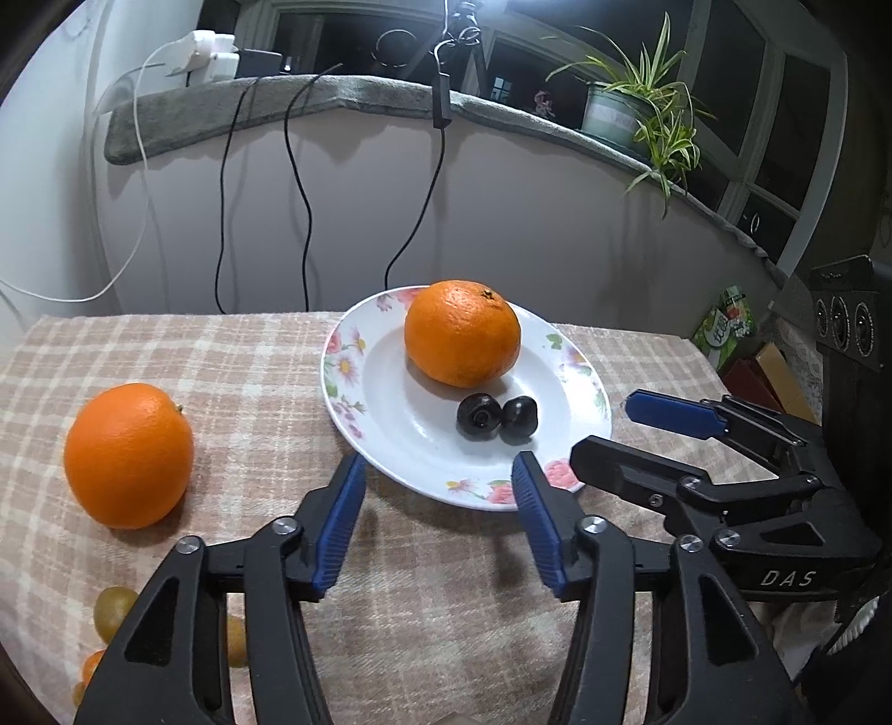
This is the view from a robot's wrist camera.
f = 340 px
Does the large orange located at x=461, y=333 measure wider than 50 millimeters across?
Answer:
Yes
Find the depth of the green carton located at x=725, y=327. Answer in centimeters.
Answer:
Somewhere near 58.7 centimeters.
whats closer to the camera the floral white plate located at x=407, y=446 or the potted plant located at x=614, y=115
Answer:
That's the floral white plate.
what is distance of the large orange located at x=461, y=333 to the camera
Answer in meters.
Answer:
The large orange located at x=461, y=333 sits about 0.186 meters away.
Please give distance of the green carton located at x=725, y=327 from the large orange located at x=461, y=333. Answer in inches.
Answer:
About 30.4 inches, straight-line.
